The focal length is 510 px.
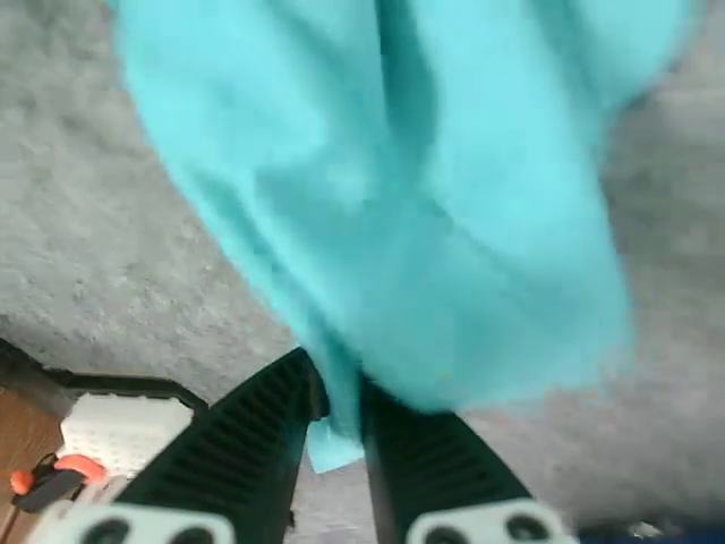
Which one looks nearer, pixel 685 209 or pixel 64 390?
pixel 685 209

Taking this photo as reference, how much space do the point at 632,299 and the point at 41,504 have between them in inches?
10.45

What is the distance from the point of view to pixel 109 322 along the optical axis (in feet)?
0.610

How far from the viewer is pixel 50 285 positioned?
178 millimetres

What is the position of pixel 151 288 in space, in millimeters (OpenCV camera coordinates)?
(-72, 5, 167)

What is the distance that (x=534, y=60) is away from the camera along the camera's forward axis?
0.083 meters

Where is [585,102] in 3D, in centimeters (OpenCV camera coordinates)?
(3.7, -3.0, 8.9)

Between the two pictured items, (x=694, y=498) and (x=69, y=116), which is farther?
(x=694, y=498)

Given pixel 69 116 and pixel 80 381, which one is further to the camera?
pixel 80 381

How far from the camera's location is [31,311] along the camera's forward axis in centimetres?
19.1

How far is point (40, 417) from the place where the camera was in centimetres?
24.8

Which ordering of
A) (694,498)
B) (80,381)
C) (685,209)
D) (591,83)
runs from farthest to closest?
(80,381)
(694,498)
(685,209)
(591,83)

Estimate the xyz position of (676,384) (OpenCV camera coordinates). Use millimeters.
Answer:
(87, 32, 146)

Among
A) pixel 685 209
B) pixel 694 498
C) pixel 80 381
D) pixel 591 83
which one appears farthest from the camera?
pixel 80 381

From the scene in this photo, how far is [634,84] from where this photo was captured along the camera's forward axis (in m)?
0.091

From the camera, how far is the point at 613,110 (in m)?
0.095

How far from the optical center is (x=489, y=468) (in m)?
0.088

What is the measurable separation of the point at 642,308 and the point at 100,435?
20.7 cm

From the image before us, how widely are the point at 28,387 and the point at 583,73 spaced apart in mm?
252

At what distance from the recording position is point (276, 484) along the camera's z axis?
89 mm

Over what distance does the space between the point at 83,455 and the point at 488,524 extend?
0.218 metres

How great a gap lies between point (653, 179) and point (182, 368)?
0.169m

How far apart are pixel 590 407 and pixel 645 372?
2.3 centimetres
